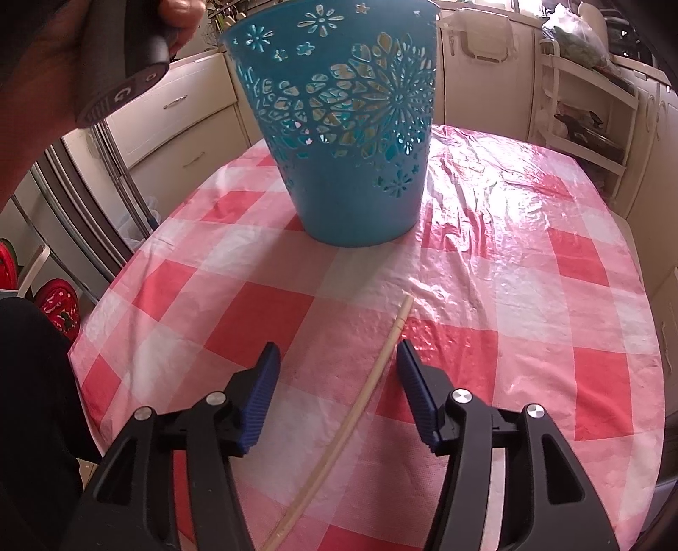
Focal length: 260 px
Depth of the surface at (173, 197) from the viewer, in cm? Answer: about 102 cm
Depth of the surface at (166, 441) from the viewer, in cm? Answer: about 6 cm
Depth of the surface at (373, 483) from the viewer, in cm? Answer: about 9 cm
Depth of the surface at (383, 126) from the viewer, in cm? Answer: about 11 cm
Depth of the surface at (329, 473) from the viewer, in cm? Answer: about 9 cm
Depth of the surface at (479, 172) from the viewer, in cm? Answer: about 22 cm
